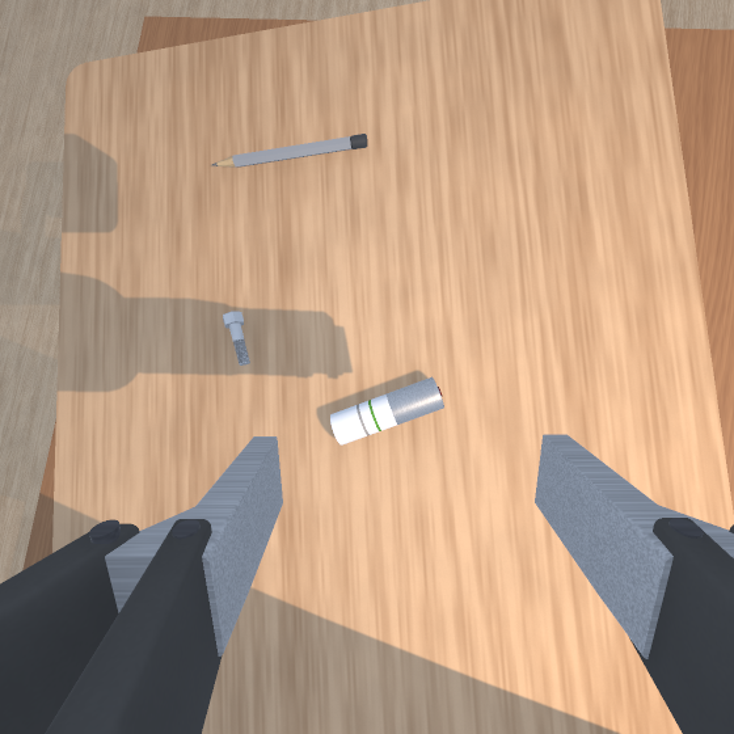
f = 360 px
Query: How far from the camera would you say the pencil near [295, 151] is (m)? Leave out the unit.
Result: 0.259
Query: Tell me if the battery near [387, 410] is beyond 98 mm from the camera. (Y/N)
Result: Y
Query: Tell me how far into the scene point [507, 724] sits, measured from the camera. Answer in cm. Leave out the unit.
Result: 21.7
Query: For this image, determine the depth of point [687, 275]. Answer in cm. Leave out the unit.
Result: 22.6
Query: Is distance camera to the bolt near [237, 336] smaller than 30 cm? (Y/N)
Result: Y
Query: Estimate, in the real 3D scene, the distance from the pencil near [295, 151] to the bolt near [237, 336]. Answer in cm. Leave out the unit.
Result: 13.8
